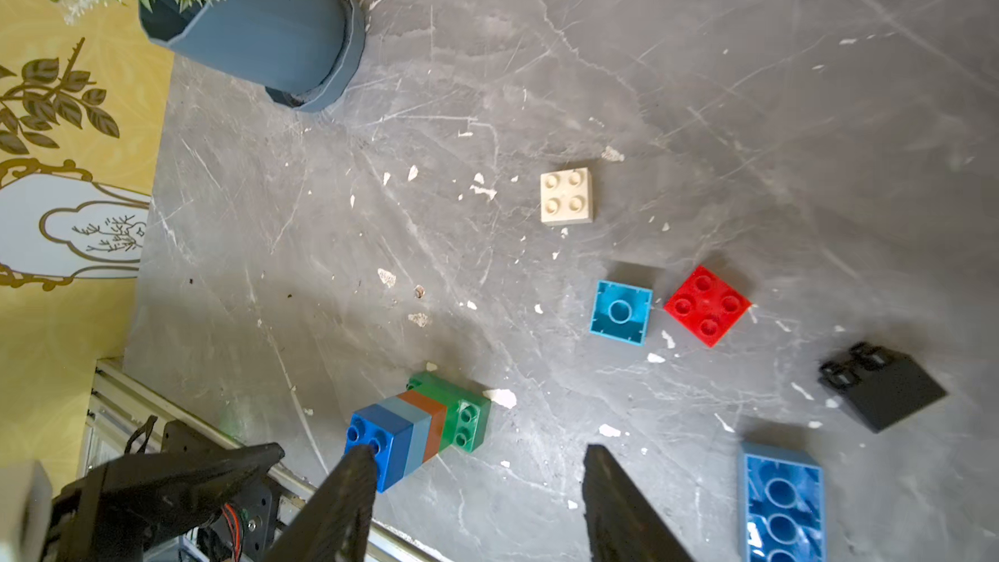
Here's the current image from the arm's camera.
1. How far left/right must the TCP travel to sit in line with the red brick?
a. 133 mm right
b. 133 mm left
a
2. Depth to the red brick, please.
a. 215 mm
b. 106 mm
a
